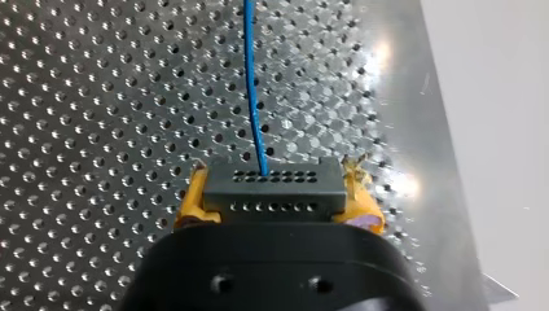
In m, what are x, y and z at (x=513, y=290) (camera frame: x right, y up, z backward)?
(0.211, -0.115, -0.341)

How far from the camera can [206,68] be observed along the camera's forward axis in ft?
1.086

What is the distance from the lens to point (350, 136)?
0.329 meters

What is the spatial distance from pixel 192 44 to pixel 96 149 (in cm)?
11.9

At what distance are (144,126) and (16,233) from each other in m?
0.138

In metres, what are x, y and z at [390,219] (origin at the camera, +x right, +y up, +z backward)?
(0.099, -0.050, -0.327)

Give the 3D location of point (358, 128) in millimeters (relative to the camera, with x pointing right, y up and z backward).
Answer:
(72, 26, -329)

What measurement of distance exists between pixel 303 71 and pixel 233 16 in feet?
0.248

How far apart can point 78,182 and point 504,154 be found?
364mm

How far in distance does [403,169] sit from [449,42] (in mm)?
118

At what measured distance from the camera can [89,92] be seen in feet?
1.076

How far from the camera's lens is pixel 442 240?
327 millimetres

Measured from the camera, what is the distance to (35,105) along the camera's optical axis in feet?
1.072

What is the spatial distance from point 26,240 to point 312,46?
290mm

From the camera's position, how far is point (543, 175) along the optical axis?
0.341 m

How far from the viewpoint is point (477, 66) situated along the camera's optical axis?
33.7 cm

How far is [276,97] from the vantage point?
1.080 ft

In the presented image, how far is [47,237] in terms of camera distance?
0.324 meters
